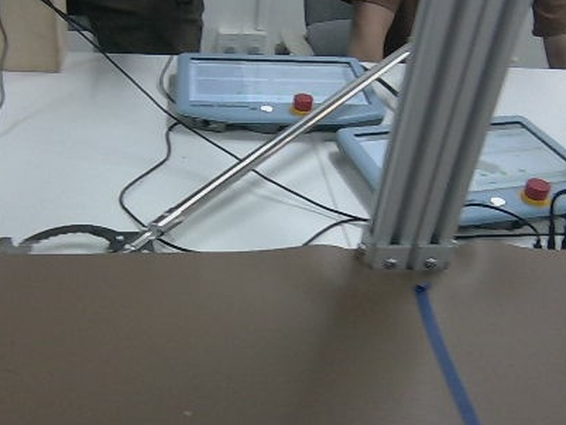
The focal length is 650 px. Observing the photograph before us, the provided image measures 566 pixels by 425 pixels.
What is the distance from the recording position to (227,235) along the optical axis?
71.4cm

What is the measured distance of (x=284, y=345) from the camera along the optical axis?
437 millimetres

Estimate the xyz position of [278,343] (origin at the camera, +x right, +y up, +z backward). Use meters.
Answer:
(-0.003, -0.088, -0.437)

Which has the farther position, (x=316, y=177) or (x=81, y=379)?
(x=316, y=177)

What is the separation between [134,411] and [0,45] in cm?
79.0

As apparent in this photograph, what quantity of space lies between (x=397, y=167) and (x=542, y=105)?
2.298 ft

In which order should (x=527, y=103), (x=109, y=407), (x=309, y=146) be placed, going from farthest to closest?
1. (x=527, y=103)
2. (x=309, y=146)
3. (x=109, y=407)

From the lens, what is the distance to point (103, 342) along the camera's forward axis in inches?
16.76

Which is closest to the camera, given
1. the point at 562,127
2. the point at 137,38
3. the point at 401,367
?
the point at 401,367

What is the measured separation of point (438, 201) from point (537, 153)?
0.459 m

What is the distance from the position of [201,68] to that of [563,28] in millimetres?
789

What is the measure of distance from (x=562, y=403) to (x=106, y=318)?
0.303 m

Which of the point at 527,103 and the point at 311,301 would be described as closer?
the point at 311,301

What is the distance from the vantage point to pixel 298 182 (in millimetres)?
813

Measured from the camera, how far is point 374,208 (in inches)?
19.63

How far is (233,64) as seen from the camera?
103.3 cm

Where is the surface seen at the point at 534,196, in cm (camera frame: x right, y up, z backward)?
(29.7, 1.8, -77.7)

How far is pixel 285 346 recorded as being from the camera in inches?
17.18

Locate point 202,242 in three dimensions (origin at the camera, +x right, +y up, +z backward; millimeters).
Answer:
(-86, -32, -698)

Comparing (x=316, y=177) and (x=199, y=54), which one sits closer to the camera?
(x=316, y=177)

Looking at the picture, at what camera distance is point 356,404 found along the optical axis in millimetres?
401

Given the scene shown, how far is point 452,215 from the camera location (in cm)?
49.0

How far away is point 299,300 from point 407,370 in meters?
0.092
